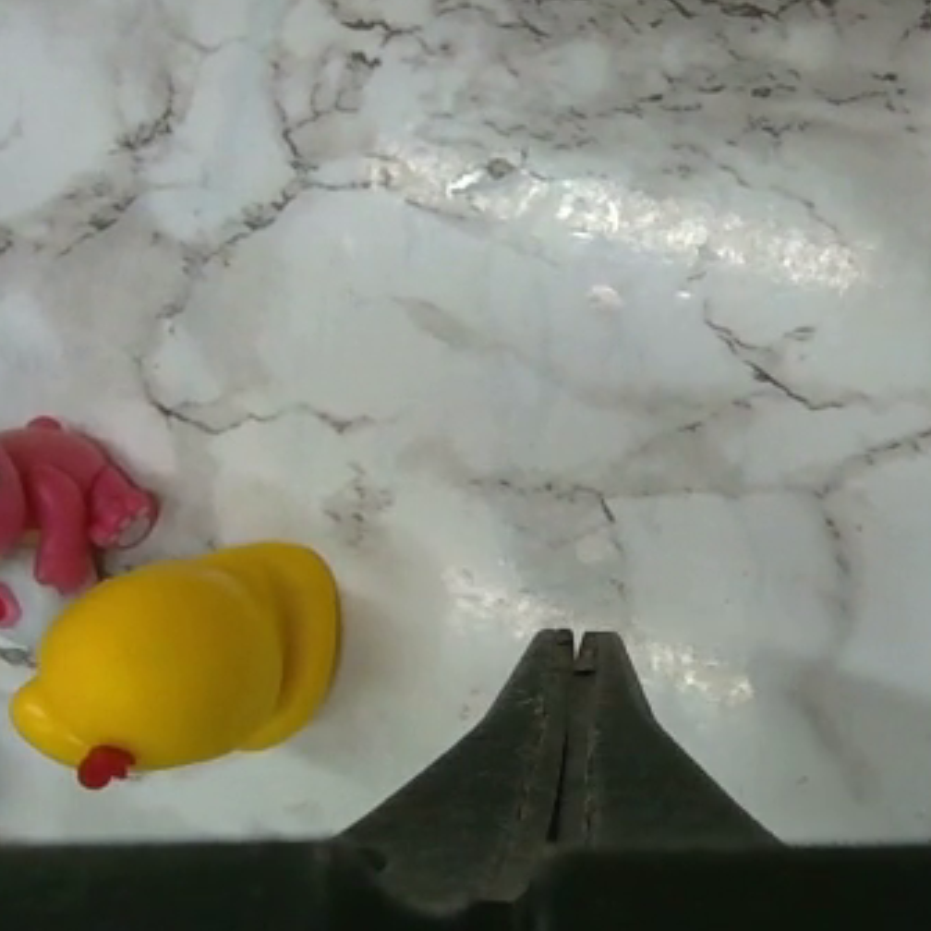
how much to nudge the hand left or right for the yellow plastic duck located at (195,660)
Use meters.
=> 0.067 meters to the left, roughly.
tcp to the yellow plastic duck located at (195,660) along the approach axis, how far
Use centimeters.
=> Around 2.0 centimeters forward.
